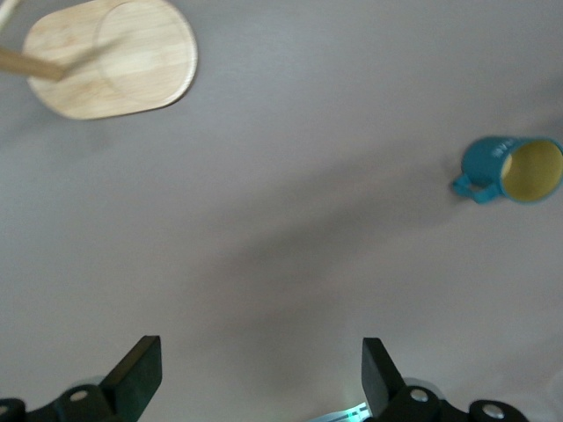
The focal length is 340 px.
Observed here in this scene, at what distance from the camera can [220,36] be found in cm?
43.8

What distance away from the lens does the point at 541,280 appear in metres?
0.553

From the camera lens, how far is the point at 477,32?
447 millimetres

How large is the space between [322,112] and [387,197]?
0.513 feet

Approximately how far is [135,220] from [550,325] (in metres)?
0.700

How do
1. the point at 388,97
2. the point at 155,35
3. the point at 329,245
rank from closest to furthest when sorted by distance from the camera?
the point at 155,35, the point at 388,97, the point at 329,245

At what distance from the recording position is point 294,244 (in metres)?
0.520

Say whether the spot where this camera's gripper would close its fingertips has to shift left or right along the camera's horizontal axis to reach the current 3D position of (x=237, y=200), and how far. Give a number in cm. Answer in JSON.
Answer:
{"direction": "left", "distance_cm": 5.7}

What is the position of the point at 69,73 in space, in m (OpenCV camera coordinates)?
(-0.277, -0.183, 0.436)

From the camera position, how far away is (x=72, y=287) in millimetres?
526

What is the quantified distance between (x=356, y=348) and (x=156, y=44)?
547 millimetres

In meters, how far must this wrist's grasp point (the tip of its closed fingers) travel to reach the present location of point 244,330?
0.417

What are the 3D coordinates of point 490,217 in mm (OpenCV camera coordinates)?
(316, 4, 520)

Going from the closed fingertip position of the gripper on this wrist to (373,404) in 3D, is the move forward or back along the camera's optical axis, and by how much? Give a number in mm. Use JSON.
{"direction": "back", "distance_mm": 34}

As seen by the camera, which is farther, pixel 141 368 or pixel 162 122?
pixel 162 122

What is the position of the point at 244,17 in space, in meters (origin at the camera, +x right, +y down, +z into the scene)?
(-0.051, -0.253, 0.432)

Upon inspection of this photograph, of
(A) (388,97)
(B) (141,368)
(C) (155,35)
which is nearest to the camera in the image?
(B) (141,368)

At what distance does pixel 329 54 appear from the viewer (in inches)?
17.63

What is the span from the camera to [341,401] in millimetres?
605

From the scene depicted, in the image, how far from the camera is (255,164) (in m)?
0.485

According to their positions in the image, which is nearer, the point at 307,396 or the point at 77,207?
the point at 77,207

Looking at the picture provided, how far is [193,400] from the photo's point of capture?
593mm

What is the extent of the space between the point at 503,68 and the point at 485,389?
1.770 ft

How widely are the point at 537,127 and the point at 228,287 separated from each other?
0.514 meters

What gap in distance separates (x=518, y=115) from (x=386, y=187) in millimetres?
209

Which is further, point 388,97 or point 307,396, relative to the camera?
point 307,396

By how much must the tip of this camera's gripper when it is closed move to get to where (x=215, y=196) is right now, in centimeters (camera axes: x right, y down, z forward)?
(-9.0, -8.9, 33.1)
